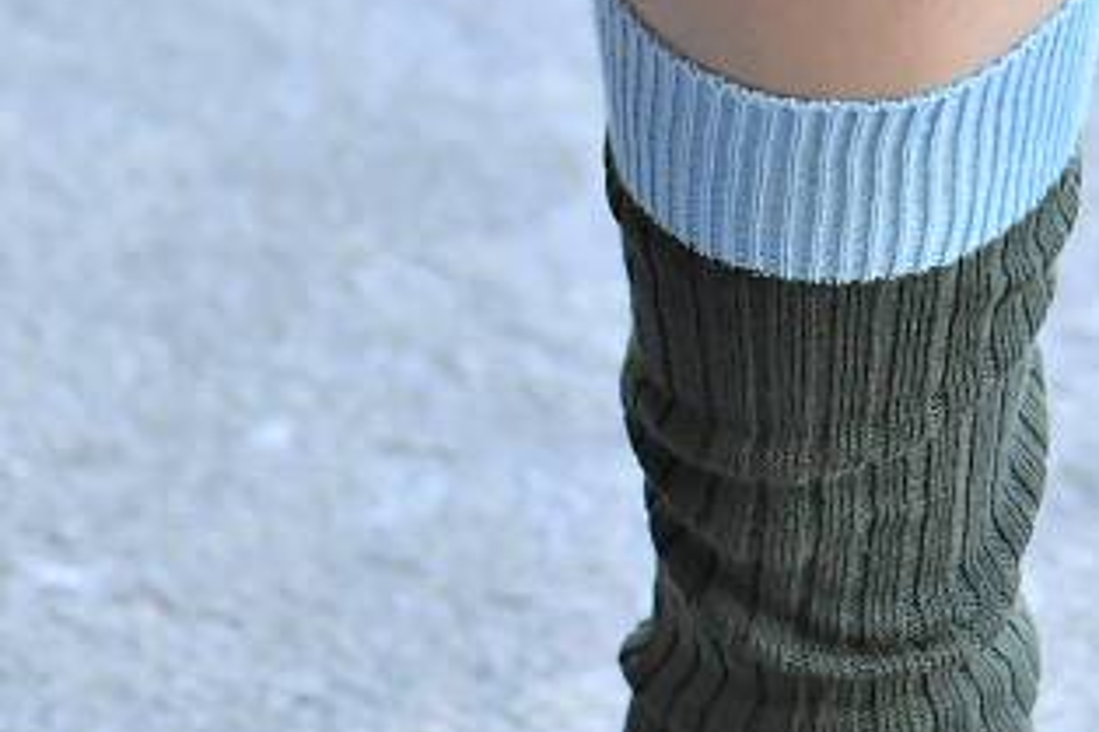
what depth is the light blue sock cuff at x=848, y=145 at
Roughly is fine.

approximately 96 centimeters

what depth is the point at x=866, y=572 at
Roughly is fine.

approximately 100 centimeters

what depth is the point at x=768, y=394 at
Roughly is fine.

approximately 98 centimeters

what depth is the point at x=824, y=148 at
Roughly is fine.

approximately 96 centimeters

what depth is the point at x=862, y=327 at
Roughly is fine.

approximately 97 centimeters

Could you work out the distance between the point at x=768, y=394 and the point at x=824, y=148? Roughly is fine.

approximately 5 centimeters

